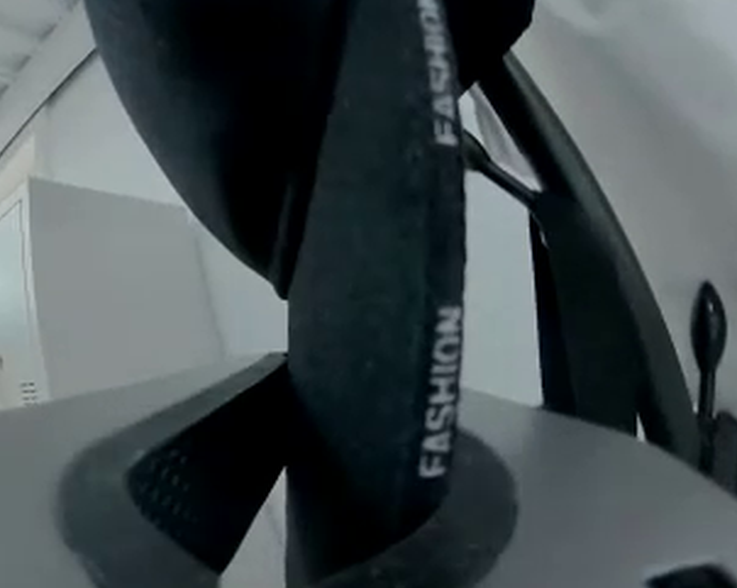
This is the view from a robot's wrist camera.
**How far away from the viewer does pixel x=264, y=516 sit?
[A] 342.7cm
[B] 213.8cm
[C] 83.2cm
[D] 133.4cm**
C

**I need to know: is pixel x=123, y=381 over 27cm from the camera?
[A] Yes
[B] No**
A

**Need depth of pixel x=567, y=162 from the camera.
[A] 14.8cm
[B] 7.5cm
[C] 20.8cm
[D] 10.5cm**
A

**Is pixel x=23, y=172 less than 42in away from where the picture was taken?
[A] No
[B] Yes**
A

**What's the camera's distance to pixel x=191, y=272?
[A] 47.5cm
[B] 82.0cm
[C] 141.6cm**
B

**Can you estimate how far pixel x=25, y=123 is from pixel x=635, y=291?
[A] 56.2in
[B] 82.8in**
B

